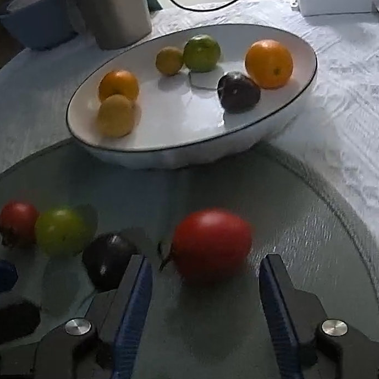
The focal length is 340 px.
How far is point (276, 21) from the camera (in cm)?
33.8
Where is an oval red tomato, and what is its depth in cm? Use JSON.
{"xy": [211, 245], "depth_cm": 13.1}
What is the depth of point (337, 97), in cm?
22.0
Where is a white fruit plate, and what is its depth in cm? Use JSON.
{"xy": [298, 101], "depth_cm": 17.6}
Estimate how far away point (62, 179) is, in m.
0.222
